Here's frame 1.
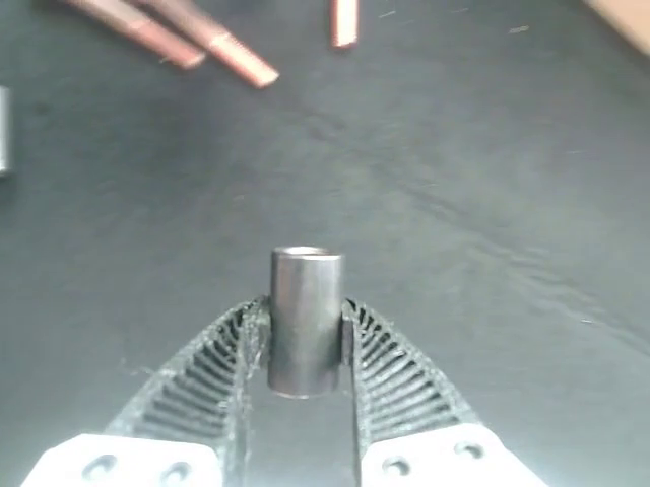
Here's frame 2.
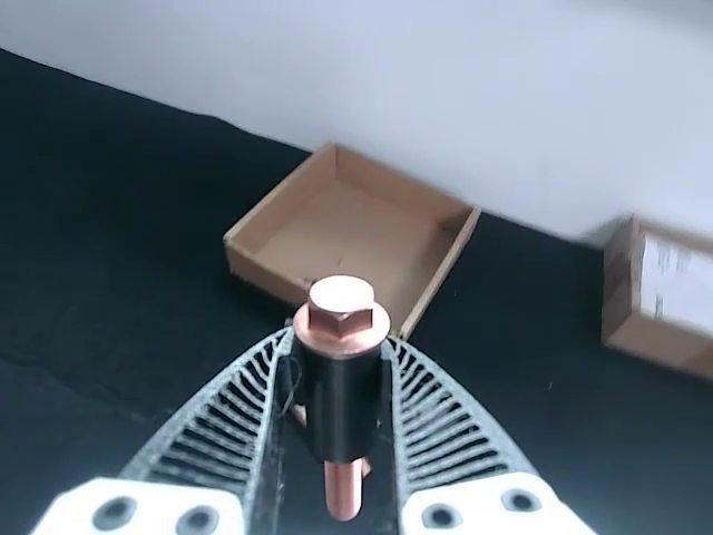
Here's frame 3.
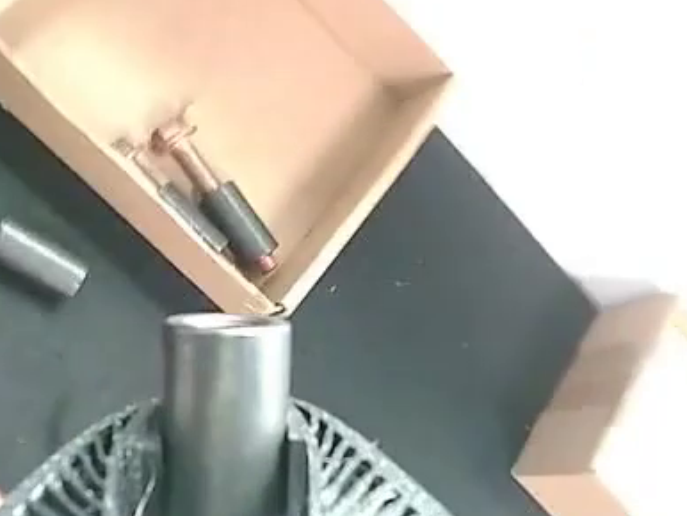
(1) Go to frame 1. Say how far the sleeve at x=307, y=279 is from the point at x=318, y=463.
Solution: 15.8 cm
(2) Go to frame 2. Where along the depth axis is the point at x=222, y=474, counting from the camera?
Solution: 8.6 cm
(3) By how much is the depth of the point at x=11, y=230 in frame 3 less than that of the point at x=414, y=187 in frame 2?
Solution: 17.7 cm
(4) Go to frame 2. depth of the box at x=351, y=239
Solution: 45.6 cm
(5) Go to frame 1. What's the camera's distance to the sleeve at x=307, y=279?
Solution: 11.8 cm
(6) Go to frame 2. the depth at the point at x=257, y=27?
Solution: 44.6 cm
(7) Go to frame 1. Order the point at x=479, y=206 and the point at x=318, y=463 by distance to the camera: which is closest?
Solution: the point at x=318, y=463
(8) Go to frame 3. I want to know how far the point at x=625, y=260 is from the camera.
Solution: 44.4 cm
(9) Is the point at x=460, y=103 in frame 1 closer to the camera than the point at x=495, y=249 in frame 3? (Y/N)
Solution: Y
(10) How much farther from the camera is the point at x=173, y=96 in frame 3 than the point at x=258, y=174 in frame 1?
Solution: 9.5 cm
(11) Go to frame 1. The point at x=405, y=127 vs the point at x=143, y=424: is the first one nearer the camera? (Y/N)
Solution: N
